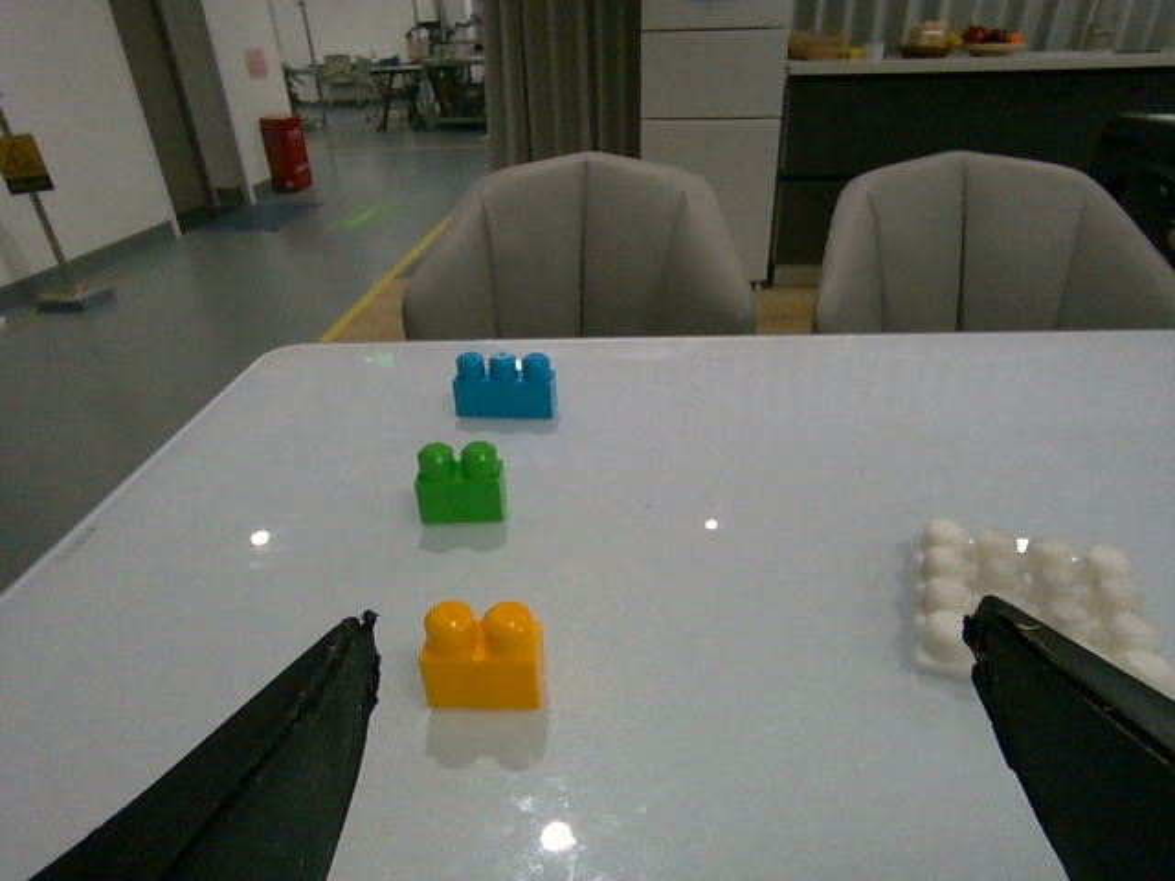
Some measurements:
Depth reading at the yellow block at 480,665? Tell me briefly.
It's about 15.4 inches away.
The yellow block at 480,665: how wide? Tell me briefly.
2.6 inches wide.
